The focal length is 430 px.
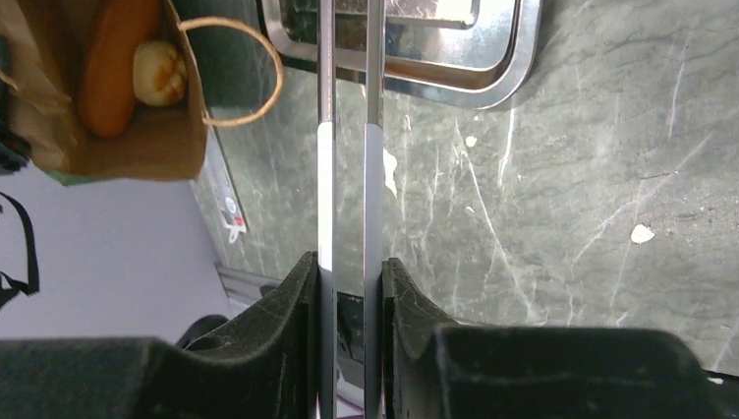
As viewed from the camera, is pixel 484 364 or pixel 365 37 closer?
pixel 484 364

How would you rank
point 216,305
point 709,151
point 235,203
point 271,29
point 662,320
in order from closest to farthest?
point 709,151
point 662,320
point 271,29
point 235,203
point 216,305

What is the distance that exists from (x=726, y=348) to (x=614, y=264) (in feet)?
0.196

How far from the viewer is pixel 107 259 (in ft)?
2.181

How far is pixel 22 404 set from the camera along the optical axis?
31mm

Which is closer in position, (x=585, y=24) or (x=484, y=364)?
(x=484, y=364)

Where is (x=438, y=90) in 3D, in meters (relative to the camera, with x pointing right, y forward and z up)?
(0.042, 0.257, 0.071)

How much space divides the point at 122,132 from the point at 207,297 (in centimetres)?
37.9

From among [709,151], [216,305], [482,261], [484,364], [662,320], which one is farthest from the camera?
[216,305]

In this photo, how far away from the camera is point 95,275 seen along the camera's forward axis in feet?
2.149

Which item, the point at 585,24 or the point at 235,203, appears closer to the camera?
the point at 585,24

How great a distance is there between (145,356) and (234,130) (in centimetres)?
51.0

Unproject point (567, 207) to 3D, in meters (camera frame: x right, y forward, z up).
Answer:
(0.109, 0.232, 0.001)

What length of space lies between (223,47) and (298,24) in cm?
15.3

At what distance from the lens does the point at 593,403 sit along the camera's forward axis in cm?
3.0

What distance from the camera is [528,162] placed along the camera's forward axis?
241mm

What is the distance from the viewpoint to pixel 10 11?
330 mm

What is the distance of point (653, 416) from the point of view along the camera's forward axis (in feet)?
0.098

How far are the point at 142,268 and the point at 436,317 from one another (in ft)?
2.361

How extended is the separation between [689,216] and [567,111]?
7.3cm

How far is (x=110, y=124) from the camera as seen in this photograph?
0.456m

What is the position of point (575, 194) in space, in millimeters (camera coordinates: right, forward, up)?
(110, 226, 8)

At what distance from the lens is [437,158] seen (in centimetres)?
29.1
